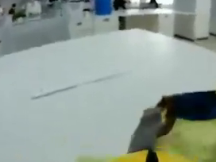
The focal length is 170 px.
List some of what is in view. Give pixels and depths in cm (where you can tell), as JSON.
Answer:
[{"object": "strip", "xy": [80, 84], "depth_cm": 45.8}, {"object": "garment", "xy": [211, 136]}]

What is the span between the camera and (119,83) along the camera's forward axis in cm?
44.5

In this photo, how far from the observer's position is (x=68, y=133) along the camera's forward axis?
0.296m

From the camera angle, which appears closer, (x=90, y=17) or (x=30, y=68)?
(x=30, y=68)

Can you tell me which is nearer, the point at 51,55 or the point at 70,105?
the point at 70,105

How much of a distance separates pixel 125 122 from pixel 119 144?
0.055 metres

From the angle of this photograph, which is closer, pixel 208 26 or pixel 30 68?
pixel 30 68

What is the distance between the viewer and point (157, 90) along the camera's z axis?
0.396m

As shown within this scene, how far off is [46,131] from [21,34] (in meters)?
0.902

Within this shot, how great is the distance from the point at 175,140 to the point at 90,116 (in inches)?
7.08

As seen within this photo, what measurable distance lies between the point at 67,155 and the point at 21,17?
5.915 meters

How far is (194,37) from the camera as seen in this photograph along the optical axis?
140.77 inches

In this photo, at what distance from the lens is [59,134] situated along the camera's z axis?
11.59 inches

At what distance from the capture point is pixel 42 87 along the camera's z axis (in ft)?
1.511

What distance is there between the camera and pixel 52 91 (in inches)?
17.14

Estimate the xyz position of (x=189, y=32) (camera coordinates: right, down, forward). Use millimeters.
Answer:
(1899, -1175, 3581)

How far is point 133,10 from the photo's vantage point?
3.124 m

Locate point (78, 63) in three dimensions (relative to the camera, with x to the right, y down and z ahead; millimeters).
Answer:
(-108, -60, 599)
